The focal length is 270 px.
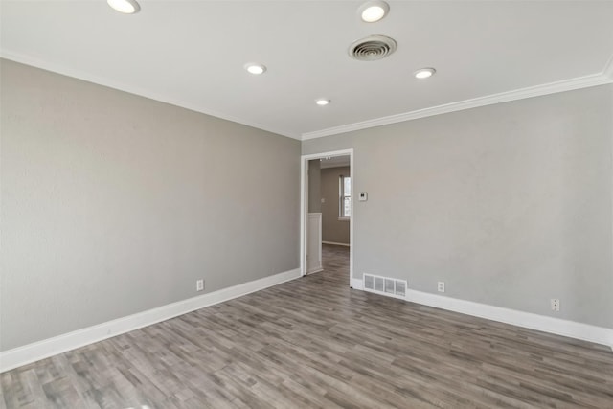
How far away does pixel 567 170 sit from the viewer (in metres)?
2.71

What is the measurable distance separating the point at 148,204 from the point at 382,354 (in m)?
2.84

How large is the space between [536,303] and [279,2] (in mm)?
3692

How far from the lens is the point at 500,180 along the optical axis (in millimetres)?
3049

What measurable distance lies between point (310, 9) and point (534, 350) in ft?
11.1

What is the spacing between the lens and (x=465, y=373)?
6.95 feet

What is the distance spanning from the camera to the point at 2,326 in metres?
2.12

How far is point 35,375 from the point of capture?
207cm

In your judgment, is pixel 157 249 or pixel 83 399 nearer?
pixel 83 399

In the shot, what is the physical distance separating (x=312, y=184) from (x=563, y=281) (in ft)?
12.7

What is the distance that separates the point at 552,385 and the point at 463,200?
1.92 metres

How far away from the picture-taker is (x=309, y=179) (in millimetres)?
5328

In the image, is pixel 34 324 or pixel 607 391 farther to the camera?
pixel 34 324

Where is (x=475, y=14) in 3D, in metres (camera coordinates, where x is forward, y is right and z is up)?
(1.73, 1.10, 1.23)

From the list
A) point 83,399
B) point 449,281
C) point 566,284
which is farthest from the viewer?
point 449,281

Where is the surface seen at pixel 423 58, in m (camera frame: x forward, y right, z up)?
(2.25, 0.99, 1.23)

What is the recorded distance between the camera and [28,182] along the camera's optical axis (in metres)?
2.24

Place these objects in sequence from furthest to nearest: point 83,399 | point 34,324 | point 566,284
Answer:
point 566,284, point 34,324, point 83,399

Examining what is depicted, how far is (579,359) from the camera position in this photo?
228cm

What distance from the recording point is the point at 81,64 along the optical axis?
7.77 ft

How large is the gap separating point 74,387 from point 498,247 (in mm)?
4156

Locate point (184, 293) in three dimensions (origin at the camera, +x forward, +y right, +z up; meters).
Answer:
(3.26, -1.50, -1.09)

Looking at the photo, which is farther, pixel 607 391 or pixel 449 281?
pixel 449 281
